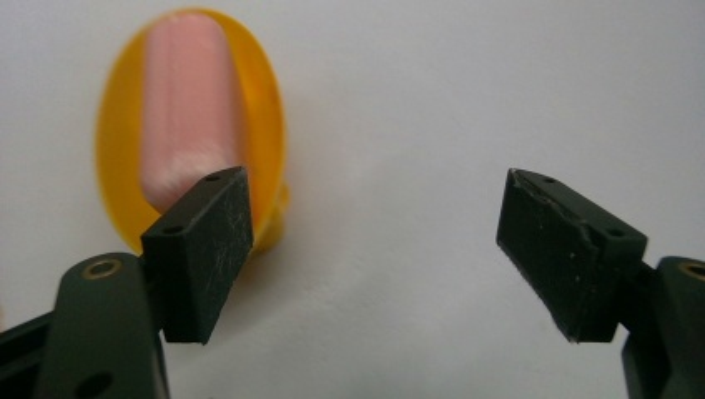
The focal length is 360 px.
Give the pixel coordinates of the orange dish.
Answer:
(122, 132)

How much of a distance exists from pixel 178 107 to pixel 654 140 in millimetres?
274

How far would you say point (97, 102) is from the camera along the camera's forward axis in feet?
0.677

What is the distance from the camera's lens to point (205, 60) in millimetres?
131

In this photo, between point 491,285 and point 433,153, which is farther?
point 433,153

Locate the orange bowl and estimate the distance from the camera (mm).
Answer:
[261,107], 171 mm

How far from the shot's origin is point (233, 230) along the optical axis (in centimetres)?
9.3

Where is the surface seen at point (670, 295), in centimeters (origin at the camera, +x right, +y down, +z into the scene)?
(5.5, 1.6, 6.2)

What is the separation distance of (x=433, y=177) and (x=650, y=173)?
137mm

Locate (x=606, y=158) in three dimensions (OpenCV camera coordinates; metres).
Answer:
(0.155, -0.025, 0.220)

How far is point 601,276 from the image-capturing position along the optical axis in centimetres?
7.2

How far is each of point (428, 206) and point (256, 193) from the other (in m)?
0.095

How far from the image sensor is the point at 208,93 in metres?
0.125

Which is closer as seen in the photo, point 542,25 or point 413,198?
point 413,198

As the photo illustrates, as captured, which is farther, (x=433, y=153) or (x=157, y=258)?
(x=433, y=153)

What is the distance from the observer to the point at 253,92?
176mm

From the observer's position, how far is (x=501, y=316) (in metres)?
0.175

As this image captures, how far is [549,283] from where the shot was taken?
0.085 m

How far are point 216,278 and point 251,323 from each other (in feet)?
0.297
